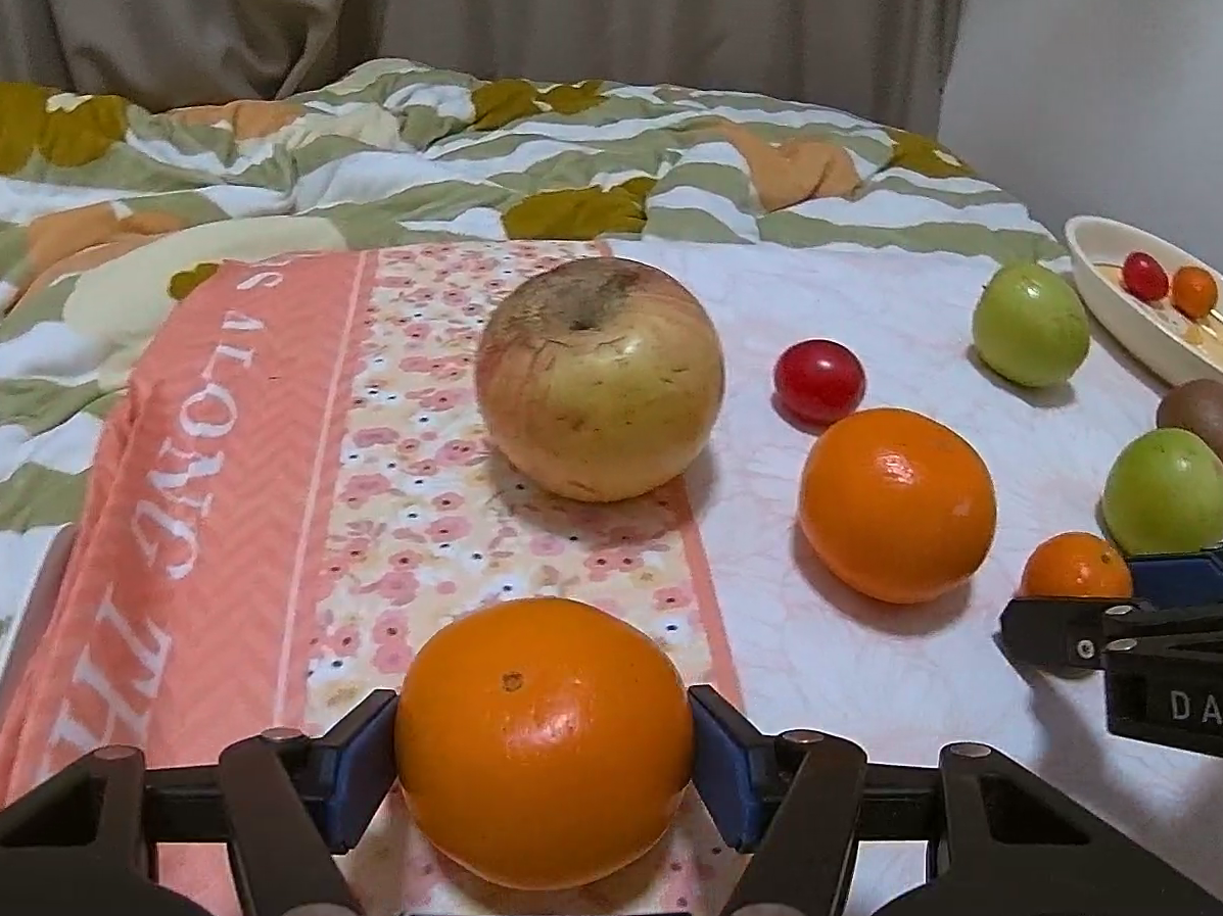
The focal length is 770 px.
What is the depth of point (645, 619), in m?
0.20
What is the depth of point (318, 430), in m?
0.25
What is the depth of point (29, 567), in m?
0.46
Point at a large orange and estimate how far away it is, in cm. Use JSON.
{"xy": [543, 744], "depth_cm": 12.3}
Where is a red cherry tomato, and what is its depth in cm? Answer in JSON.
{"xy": [814, 375], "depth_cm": 24.8}
